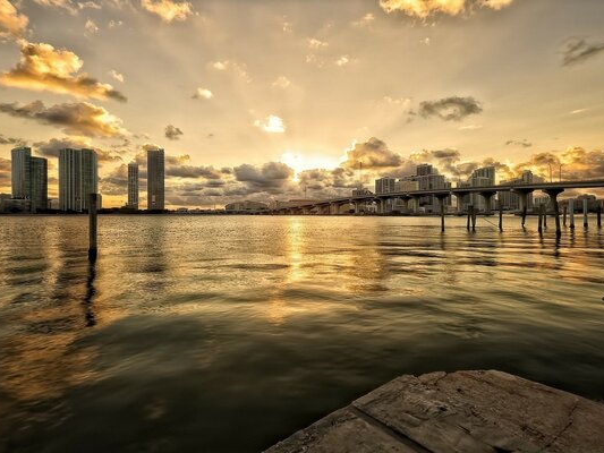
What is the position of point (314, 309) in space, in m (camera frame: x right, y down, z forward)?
(0.41, 2.77, 11.26)

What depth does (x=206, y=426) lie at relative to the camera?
488 cm

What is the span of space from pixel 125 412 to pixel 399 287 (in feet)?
38.5

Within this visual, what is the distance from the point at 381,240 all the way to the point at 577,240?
22.1 metres

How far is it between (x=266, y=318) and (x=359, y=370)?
432cm

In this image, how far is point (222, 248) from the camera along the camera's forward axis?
3484 centimetres

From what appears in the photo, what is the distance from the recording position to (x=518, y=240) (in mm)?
42358

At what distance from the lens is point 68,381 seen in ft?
20.9

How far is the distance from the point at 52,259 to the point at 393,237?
4117cm

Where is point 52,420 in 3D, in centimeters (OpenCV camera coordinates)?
(-374, 292, 502)

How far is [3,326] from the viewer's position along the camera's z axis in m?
9.81

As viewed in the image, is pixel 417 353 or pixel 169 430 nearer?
pixel 169 430

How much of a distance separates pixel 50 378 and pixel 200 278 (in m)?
11.3

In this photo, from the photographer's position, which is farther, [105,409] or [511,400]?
[105,409]

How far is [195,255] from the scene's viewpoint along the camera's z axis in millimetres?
28641

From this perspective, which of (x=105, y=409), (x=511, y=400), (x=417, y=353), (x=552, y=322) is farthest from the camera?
(x=552, y=322)

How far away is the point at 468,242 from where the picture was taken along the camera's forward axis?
39.4 m

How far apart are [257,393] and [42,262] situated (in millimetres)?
25385

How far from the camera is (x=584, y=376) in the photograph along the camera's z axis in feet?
20.3

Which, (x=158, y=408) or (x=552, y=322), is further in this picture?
(x=552, y=322)

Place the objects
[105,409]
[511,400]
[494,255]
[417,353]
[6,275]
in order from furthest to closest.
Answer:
[494,255] > [6,275] > [417,353] > [105,409] > [511,400]

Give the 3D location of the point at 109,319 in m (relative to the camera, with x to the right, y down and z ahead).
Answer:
(-6.01, 2.92, 10.48)

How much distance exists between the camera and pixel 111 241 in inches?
1700
